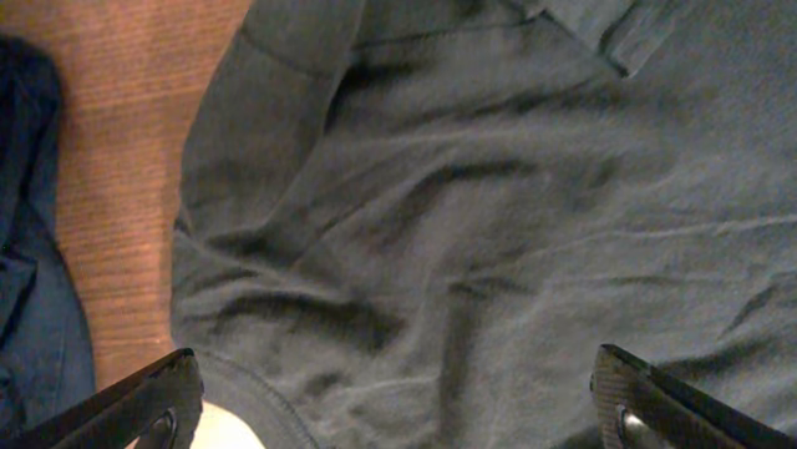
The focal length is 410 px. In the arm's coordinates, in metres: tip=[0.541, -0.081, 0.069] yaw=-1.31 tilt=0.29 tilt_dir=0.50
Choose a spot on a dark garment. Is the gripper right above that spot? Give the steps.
Dark garment: pixel (45, 348)
Spot straight below the gripper: (410, 275)
Error right in the image ~ -0.153 m
Error up in the image ~ -0.032 m
Image right, in the arm's axes = (cos(yaw), sin(yaw)) = (cos(-1.31), sin(-1.31)) = (0.258, -0.966)
Image up, in the arm's axes = (-sin(yaw), cos(yaw)) = (0.966, 0.258)
Move = error right * image right + error up * image up = -0.153 * (0.258, -0.966) + (-0.032) * (0.966, 0.258) = (-0.070, 0.140) m
Target = tip + move = (0.541, -0.081) + (-0.070, 0.140) = (0.471, 0.059) m
Distance to move = sqrt((-0.070)**2 + 0.140**2) = 0.157 m
Lined up (within 0.02 m)? 0.157 >= 0.02, so no
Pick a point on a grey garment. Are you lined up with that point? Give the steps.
Grey garment: pixel (488, 188)
Spot straight below the gripper: (410, 275)
Error right in the image ~ 0.030 m
Error up in the image ~ 0.036 m
Image right, in the arm's axes = (cos(yaw), sin(yaw)) = (cos(-1.31), sin(-1.31)) = (0.258, -0.966)
Image up, in the arm's axes = (-sin(yaw), cos(yaw)) = (0.966, 0.258)
Move = error right * image right + error up * image up = 0.030 * (0.258, -0.966) + 0.036 * (0.966, 0.258) = (0.043, -0.020) m
Target = tip + move = (0.541, -0.081) + (0.043, -0.020) = (0.584, -0.101) m
Distance to move = sqrt(0.043**2 + (-0.020)**2) = 0.047 m
Lined up (within 0.02 m)? 0.047 >= 0.02, so no
